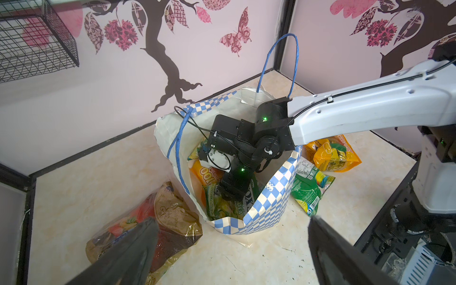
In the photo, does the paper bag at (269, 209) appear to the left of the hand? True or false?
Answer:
False
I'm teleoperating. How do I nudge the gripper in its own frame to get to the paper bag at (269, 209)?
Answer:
Right 0.059 m, then down 0.110 m, then forward 0.104 m
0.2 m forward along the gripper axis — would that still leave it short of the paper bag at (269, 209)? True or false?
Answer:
False
